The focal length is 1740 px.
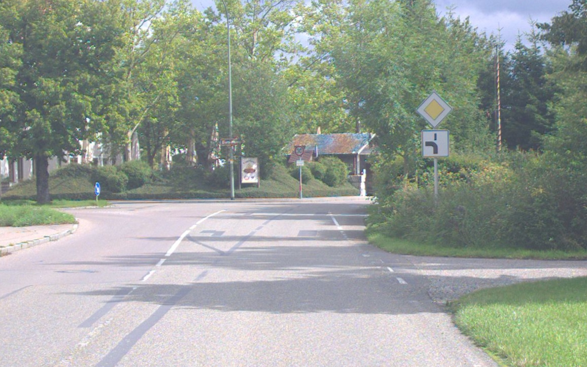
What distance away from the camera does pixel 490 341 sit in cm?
1639

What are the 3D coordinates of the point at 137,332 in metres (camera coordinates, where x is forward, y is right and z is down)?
(17.88, -1.60, 1.53)

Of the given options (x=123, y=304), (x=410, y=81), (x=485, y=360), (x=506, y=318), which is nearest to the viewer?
(x=485, y=360)

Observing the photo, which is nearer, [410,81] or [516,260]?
[516,260]

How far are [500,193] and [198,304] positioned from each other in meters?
20.2

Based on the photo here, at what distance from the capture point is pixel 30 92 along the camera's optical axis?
257 feet

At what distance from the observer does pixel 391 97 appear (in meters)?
44.1

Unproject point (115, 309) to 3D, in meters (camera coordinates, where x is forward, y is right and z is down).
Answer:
(20.94, -2.14, 1.51)

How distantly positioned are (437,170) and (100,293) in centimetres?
2358

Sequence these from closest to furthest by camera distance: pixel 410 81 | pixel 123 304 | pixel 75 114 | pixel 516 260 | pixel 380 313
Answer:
pixel 380 313
pixel 123 304
pixel 516 260
pixel 410 81
pixel 75 114

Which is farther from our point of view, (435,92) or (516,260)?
(435,92)

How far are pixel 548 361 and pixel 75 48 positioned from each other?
67481 mm

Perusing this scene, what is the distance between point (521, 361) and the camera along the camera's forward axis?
575 inches

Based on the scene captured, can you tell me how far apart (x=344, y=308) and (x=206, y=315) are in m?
1.96

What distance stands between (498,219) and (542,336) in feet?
70.0

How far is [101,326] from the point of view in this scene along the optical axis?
18.5 meters

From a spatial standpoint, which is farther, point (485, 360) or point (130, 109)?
point (130, 109)

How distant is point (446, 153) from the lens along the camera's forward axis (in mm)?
38599

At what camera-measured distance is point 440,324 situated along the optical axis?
18553 mm

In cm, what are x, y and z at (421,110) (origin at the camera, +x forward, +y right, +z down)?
(4409, 324, -183)

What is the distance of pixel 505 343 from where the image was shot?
15.8 metres

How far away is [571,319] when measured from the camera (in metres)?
17.7

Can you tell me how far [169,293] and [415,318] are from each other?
544 centimetres
